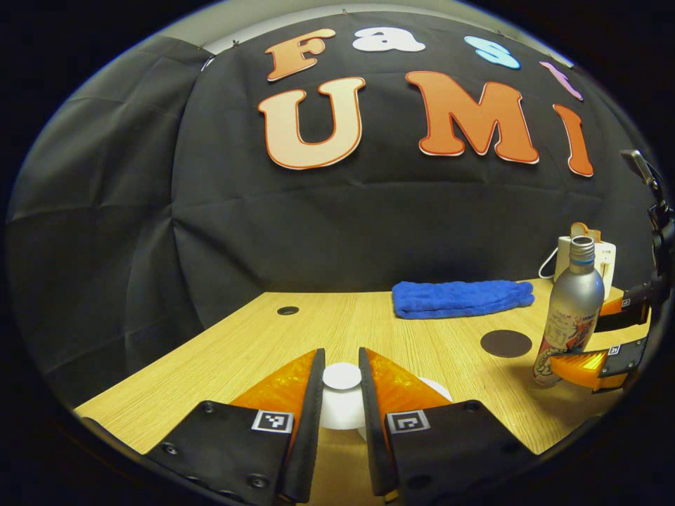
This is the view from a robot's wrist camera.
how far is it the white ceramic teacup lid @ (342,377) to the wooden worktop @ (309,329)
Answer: I'd say 359 mm.
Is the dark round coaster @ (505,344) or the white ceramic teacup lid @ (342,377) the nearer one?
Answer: The white ceramic teacup lid is nearer the lens.
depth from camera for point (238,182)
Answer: Estimated at 590 mm.
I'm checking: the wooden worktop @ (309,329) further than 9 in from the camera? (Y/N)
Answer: Y
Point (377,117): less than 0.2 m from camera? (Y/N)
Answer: N
